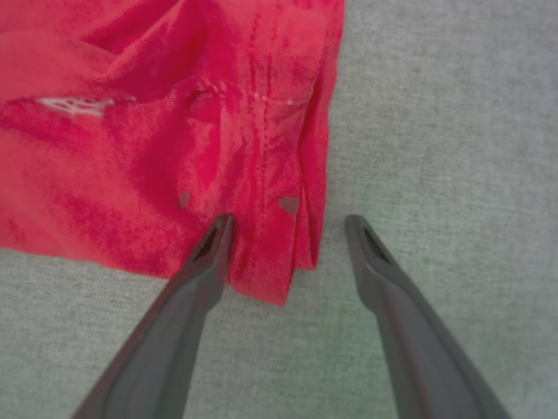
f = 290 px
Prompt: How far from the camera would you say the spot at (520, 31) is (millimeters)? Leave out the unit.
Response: 106

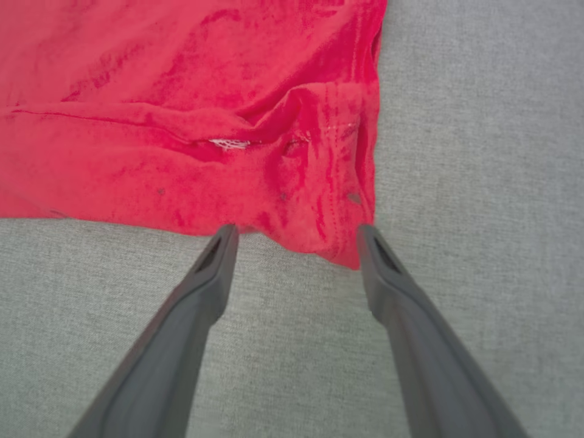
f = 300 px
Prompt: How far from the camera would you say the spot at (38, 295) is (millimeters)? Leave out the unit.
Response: 165

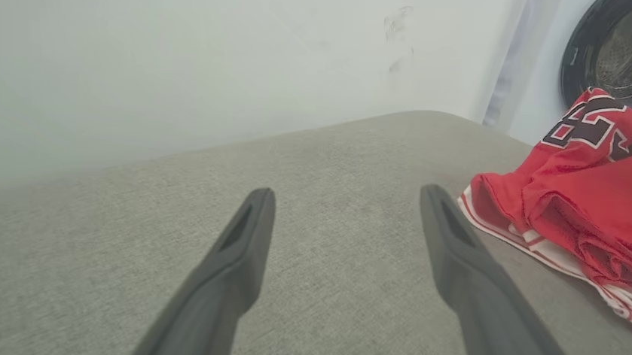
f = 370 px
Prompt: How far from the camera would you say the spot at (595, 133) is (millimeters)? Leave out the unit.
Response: 307

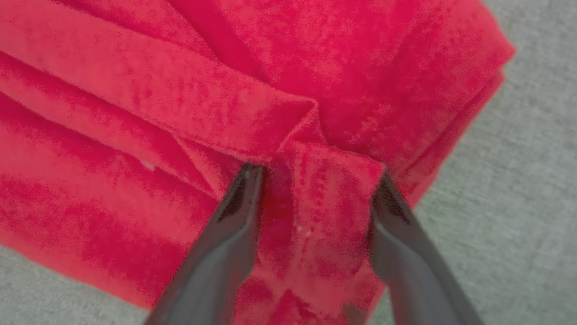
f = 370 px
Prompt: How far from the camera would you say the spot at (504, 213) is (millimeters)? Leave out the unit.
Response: 109

